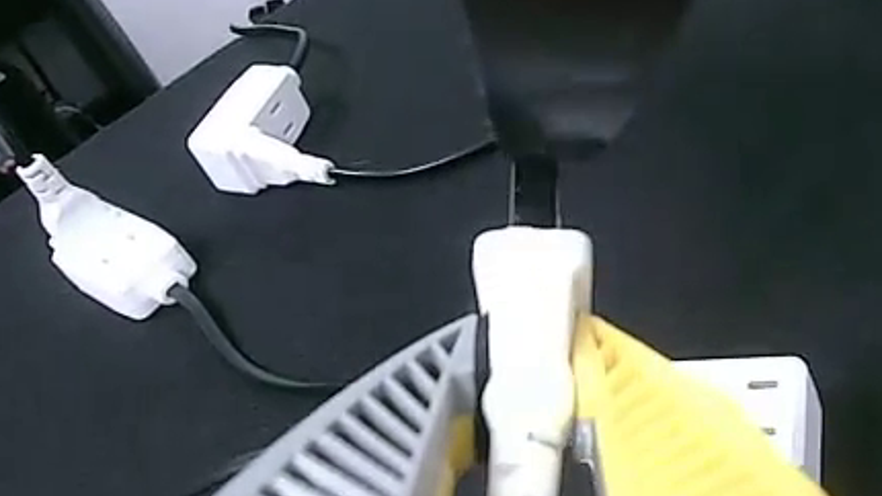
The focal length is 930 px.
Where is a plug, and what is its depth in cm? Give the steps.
Location: (241, 144)
Endpoints: (197, 161), (308, 117)
Apparent span = √((308 − 197)² + (161 − 117)²) = 119 px
Real span ≈ 4.6 cm
Depth = focal length × real span ÷ apparent span = 930 × 4.6 ÷ 119 = 35.9 cm
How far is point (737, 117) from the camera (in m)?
0.314
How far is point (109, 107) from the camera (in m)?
1.458
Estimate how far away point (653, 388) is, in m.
0.119
